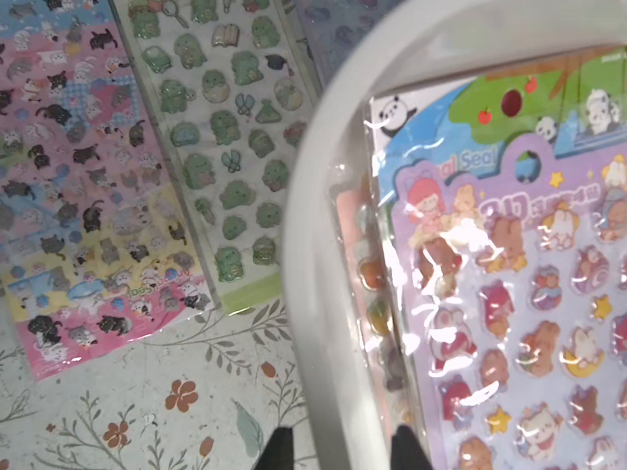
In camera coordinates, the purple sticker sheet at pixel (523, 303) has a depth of 4.8 in.
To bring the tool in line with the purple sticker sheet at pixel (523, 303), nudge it right.
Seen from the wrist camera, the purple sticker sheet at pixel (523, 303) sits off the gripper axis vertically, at 0.5 in up.
